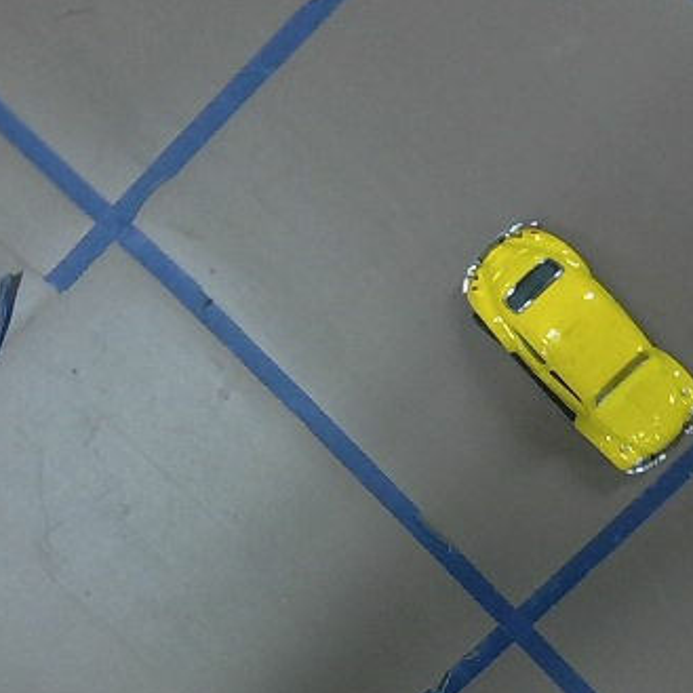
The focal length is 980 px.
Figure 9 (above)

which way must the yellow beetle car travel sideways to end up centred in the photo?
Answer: left
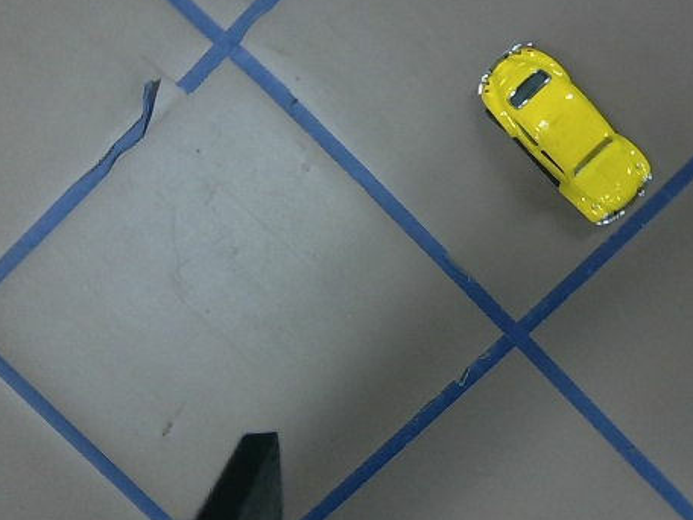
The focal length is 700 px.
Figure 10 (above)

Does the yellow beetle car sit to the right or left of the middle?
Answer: right
